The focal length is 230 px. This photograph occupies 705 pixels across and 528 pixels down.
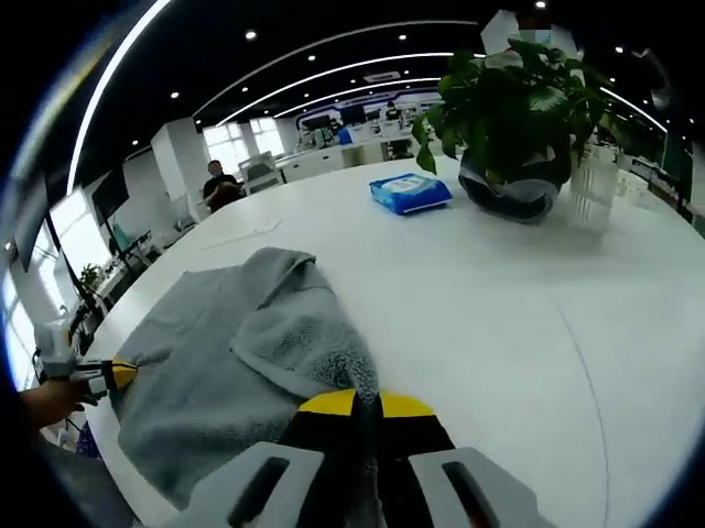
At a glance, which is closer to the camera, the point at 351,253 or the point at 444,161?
the point at 351,253

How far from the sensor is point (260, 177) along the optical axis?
2466 millimetres

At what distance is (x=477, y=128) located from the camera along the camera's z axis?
222 mm

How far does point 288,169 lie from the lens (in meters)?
2.494

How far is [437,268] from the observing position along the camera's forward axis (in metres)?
0.251

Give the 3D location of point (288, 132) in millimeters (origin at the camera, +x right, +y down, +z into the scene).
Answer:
(-2180, -4356, 5515)

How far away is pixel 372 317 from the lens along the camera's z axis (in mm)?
216

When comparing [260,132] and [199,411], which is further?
[260,132]

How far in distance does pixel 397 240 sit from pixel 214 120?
581.6cm

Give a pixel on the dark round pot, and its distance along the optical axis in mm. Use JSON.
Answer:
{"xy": [516, 187], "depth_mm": 252}

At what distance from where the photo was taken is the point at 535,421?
0.100 meters

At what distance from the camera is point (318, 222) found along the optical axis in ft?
1.459

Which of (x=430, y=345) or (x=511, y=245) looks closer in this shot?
(x=430, y=345)

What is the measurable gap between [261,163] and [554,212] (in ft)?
9.750

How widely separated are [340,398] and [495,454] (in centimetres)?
10.5

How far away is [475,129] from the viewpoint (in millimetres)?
227

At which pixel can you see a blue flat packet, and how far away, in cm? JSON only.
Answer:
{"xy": [409, 193], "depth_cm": 37.2}

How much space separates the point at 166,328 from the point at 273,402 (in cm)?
26.1

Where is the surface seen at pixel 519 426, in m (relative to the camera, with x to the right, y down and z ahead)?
(0.102, 0.094, 0.103)
